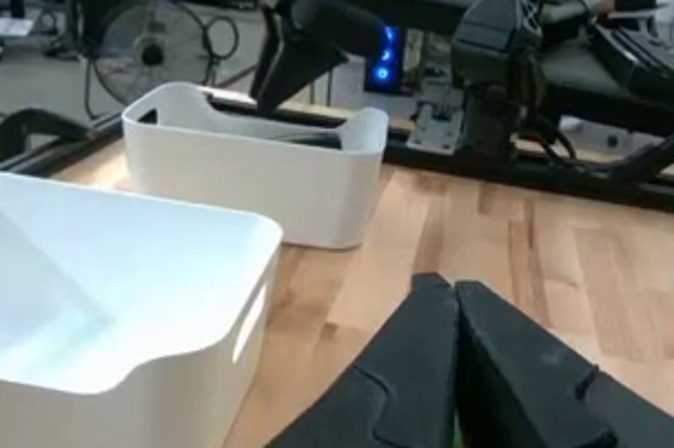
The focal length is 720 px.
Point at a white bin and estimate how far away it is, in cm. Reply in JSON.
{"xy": [211, 156], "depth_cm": 51.3}
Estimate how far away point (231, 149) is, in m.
0.509
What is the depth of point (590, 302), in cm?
51.3
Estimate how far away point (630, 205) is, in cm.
72.1
